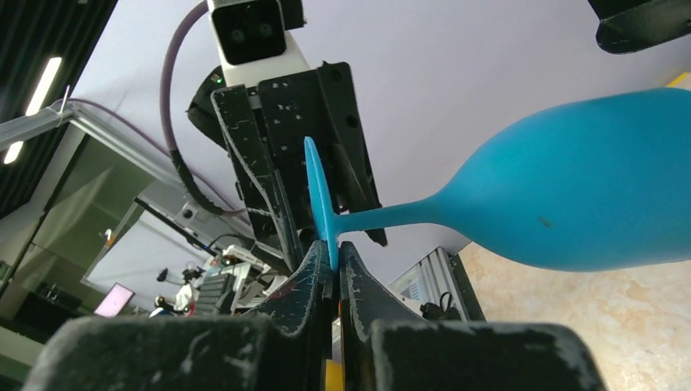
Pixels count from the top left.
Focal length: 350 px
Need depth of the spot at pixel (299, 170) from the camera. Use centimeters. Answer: 23.5 cm
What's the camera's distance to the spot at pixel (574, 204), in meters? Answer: 0.117 m
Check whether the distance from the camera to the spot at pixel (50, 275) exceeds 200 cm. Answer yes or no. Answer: yes
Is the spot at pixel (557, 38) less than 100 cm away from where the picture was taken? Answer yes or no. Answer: yes
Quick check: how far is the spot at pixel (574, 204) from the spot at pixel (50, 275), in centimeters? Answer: 517.3 cm
